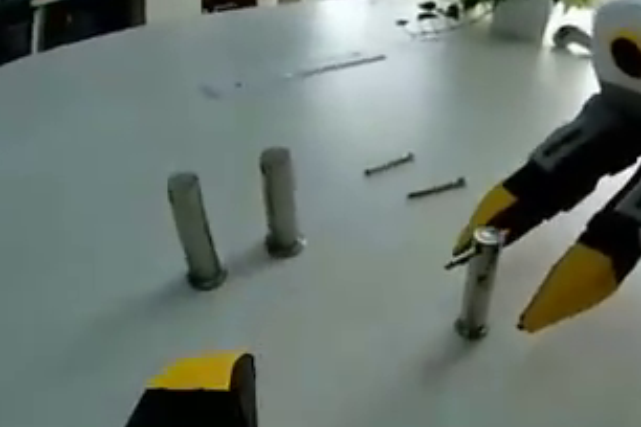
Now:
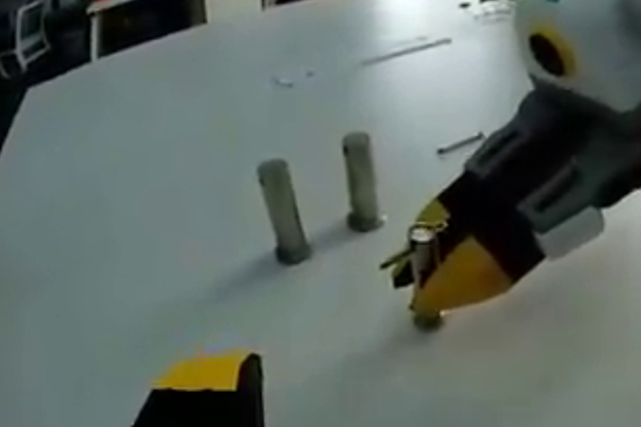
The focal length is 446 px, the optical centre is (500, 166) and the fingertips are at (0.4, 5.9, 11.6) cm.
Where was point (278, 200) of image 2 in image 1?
[188, 219]
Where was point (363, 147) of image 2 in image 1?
[283, 165]
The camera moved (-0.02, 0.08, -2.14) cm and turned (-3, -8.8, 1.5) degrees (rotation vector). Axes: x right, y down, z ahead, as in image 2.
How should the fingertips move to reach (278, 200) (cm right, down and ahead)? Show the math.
In image 1: (188, 219)
Lens distortion: too large to triangulate
Depth ≈ 23.5 cm
Right of the camera ≈ -12.9 cm
Down from the camera ≈ 2.0 cm
Offset = (right, down, depth) - fingertips = (-12.9, 2.0, 23.5) - (0.4, 5.9, 11.6) = (-13.3, -3.9, 11.9) cm
Between the fingers? no
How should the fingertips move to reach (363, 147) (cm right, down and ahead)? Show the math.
In image 1: (283, 165)
Lens distortion: too large to triangulate
Depth ≈ 26.3 cm
Right of the camera ≈ -8.4 cm
Down from the camera ≈ -1.1 cm
Offset = (right, down, depth) - fingertips = (-8.4, -1.1, 26.3) - (0.4, 5.9, 11.6) = (-8.8, -7.0, 14.7) cm
Between the fingers? no
